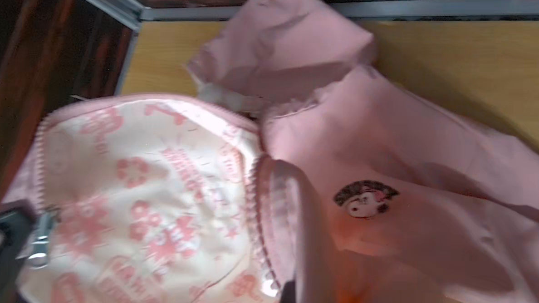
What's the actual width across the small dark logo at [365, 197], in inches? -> approx. 1.7 in
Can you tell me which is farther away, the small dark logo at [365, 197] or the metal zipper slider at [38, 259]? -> the small dark logo
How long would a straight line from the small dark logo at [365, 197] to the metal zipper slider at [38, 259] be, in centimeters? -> approx. 26.0 cm
